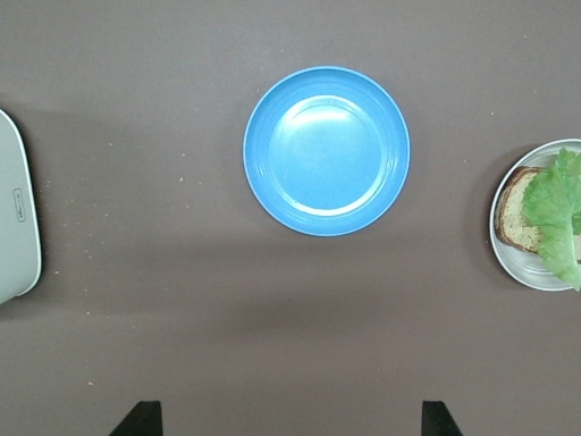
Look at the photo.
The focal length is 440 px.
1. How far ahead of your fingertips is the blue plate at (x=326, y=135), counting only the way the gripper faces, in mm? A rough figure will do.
Roughly 387 mm ahead of the tips.
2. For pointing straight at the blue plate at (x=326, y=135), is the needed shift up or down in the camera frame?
Move up in the image.
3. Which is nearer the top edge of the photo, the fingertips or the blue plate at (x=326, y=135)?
The blue plate at (x=326, y=135) is nearer the top of the photo than the fingertips.
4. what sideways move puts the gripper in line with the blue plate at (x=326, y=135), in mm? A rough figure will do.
Probably 15 mm right.
